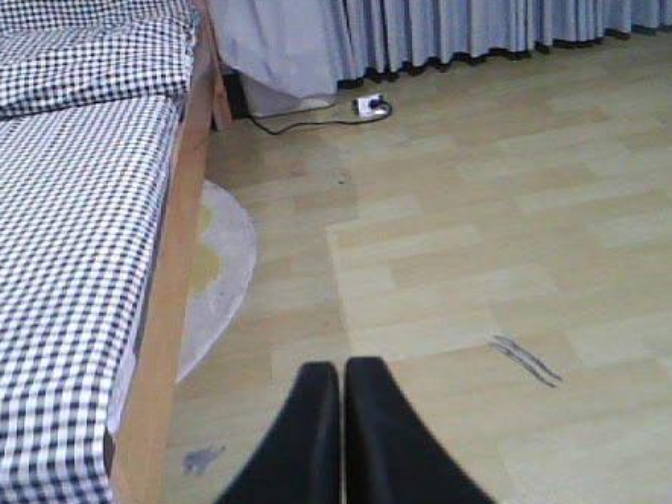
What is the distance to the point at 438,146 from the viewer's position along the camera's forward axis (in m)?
2.395

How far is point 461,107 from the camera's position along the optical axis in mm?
2642

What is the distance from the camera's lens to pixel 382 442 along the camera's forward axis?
91 millimetres

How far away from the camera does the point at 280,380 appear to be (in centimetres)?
154.3

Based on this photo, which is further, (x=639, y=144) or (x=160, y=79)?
(x=639, y=144)

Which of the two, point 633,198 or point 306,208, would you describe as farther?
point 306,208

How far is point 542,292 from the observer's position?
167.4cm

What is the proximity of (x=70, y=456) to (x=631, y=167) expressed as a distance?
175.3 centimetres

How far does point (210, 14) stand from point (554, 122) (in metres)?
1.229

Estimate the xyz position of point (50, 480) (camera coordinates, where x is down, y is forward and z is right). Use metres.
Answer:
(0.241, 0.810, -0.300)

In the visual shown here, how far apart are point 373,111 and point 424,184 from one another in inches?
24.17

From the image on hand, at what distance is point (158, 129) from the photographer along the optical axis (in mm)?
1540

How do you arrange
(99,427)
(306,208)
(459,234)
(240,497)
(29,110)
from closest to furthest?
(240,497) → (99,427) → (29,110) → (459,234) → (306,208)

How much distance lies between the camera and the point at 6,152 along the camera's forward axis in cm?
150.4

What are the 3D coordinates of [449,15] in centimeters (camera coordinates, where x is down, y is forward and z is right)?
(-90.9, 287.1, 43.6)

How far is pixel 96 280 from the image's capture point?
3.405 feet

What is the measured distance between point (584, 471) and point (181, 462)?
0.699m

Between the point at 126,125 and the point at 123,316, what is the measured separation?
0.674 meters

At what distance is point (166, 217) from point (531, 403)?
74.9cm

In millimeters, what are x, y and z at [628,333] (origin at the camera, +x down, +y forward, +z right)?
(162, 1526, 586)

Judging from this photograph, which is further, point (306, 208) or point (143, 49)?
point (306, 208)

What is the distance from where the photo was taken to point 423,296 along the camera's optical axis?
172.5 centimetres

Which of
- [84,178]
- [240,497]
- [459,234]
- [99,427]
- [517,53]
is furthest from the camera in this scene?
[517,53]
